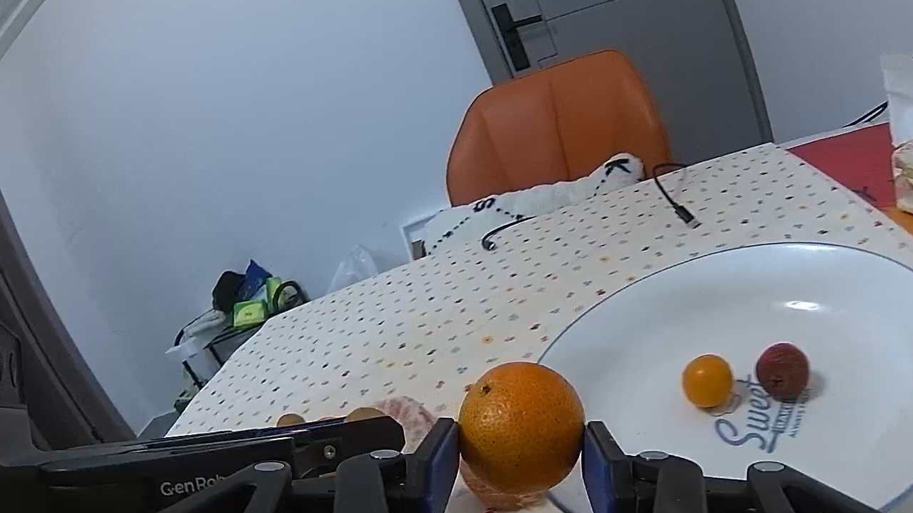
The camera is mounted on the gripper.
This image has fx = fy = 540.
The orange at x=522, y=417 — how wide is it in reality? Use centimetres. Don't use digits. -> three centimetres
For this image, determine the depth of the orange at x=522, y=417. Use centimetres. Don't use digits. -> thirteen centimetres
